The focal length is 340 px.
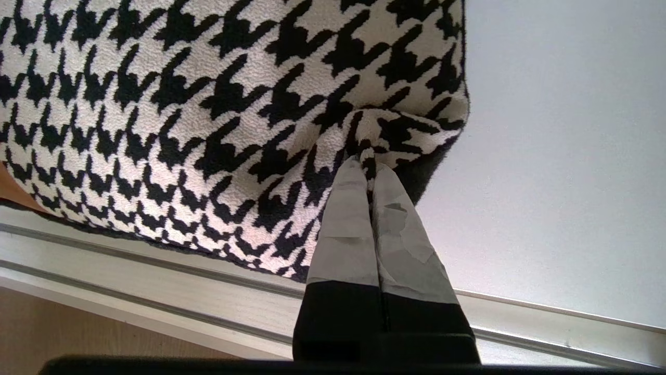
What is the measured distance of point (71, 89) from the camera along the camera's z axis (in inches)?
5.64

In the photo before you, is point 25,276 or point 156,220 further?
point 25,276

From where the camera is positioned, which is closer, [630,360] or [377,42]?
[377,42]

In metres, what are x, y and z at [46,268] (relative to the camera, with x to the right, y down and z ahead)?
(-0.318, 0.086, 0.362)

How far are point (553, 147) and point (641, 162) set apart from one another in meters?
0.046

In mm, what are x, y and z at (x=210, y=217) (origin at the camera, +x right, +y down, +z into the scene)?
(-57, 13, 149)

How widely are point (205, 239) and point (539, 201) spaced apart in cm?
20.1

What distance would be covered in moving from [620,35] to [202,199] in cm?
24.1

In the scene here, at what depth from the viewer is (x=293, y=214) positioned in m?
0.139

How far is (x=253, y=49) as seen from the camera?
12.4 cm

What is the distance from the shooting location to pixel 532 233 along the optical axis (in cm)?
21.9

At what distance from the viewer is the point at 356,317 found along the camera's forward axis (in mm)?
76

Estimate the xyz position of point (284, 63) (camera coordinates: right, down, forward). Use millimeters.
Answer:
(-20, -48, 127)

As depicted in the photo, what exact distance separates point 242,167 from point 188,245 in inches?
2.37

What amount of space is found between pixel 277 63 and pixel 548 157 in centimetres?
17.9

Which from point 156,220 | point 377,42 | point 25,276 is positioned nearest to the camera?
point 377,42

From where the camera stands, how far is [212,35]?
4.86 inches

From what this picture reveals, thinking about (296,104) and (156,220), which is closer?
(296,104)

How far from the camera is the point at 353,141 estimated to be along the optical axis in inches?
5.36

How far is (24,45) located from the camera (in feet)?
0.476

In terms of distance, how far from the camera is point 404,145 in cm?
15.2

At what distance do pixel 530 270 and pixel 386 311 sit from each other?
188 mm

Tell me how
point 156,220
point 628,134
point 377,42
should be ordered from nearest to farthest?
1. point 377,42
2. point 156,220
3. point 628,134
